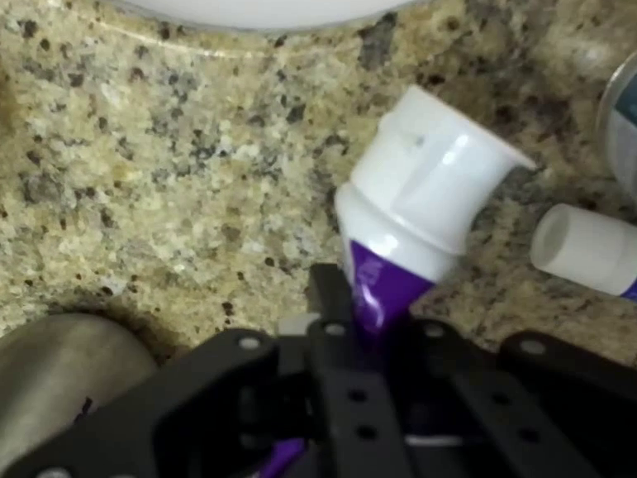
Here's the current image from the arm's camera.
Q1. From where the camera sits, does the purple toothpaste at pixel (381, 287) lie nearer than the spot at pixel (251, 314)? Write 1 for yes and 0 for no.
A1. 1

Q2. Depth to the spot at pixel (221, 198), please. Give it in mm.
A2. approximately 230 millimetres

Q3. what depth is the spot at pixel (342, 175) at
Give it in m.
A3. approximately 0.222 metres

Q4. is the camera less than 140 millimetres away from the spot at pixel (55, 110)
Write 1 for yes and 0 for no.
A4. 0

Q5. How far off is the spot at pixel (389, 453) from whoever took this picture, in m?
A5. approximately 0.086 metres

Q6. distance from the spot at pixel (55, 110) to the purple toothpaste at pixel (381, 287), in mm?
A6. approximately 156 millimetres

